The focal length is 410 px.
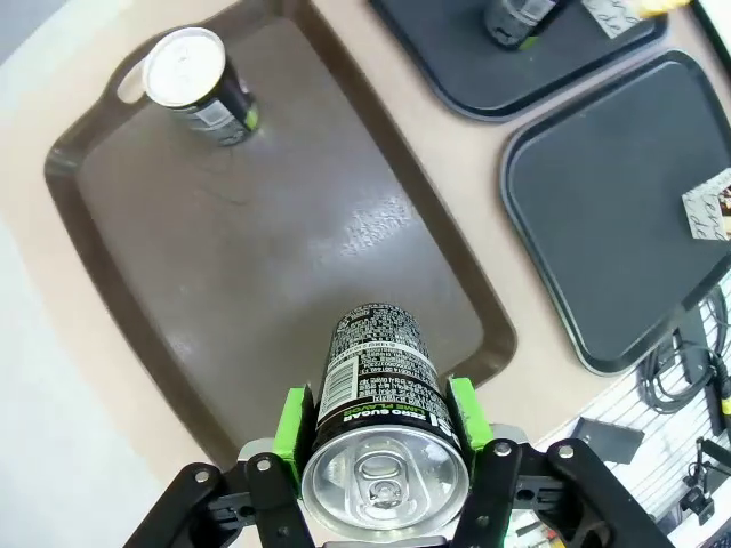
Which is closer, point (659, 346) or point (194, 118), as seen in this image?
point (194, 118)

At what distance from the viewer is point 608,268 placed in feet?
1.166

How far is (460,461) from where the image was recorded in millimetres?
103

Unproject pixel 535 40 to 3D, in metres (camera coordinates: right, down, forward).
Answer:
(0.153, -0.215, 0.308)

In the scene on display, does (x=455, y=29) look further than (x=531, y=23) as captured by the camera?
Yes

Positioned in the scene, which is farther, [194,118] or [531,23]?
[531,23]

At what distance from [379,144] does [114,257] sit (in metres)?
0.255

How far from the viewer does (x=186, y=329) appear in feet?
1.115

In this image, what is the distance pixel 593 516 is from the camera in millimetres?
75

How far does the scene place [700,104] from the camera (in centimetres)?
33.8

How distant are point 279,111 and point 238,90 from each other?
0.077 m

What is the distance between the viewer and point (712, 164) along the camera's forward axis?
0.349 metres

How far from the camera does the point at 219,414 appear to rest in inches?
13.83

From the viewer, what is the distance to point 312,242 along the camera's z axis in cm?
33.6

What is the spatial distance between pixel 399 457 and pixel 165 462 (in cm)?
35.6

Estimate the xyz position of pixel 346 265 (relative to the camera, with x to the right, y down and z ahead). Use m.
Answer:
(-0.015, -0.012, 0.340)

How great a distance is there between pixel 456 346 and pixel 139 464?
34.1 centimetres

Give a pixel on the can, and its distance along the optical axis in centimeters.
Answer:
[384, 377], 13.1 centimeters
